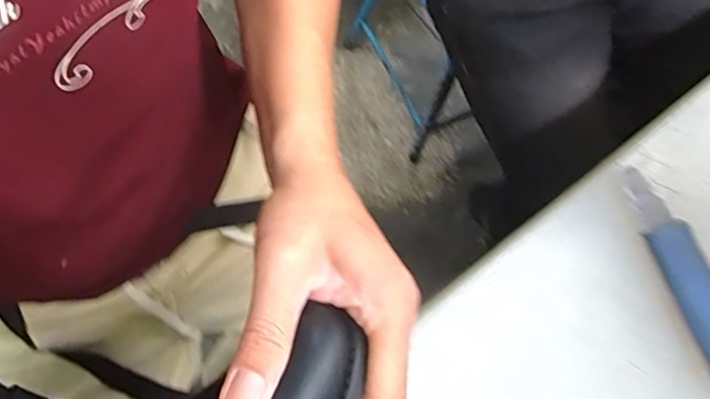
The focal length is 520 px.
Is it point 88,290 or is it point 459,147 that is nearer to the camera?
point 88,290

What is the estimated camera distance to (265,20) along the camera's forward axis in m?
0.333

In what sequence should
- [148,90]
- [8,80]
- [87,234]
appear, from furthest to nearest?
[87,234] > [148,90] > [8,80]

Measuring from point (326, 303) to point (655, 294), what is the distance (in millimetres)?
252

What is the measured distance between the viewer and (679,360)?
370 millimetres

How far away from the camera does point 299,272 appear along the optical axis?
9.19 inches

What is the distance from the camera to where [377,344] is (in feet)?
0.782

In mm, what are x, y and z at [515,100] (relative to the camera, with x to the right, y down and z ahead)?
(183, -116, 613)

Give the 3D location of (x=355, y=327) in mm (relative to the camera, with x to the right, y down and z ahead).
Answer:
(0, 60, 248)

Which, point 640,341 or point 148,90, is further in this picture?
point 640,341

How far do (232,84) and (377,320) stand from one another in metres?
0.302

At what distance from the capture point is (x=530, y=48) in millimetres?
588

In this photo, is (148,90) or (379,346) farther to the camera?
(148,90)

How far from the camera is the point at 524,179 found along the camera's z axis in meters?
0.653

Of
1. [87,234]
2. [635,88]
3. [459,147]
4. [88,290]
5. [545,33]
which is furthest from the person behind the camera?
[459,147]

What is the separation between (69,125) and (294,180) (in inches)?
4.79

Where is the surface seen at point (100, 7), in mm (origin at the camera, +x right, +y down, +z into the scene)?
(-116, -87, 221)

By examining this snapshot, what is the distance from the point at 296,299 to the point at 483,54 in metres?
0.468

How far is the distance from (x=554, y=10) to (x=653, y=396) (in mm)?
404

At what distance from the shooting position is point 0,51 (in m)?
0.200

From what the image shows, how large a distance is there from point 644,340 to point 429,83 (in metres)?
0.940

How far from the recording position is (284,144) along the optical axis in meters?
0.288

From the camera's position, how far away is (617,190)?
1.284 feet
